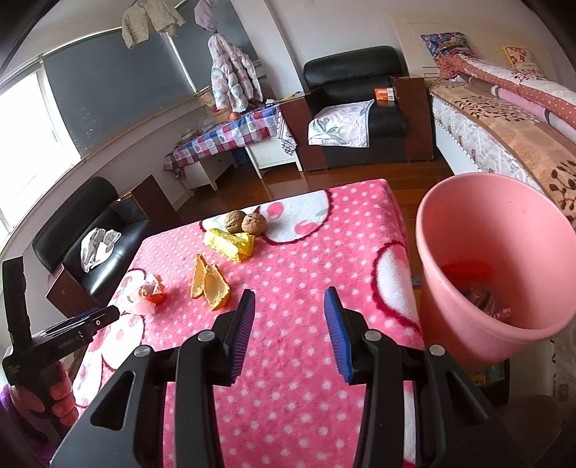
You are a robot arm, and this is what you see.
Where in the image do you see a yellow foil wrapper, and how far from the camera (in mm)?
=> (x=230, y=245), 293 millimeters
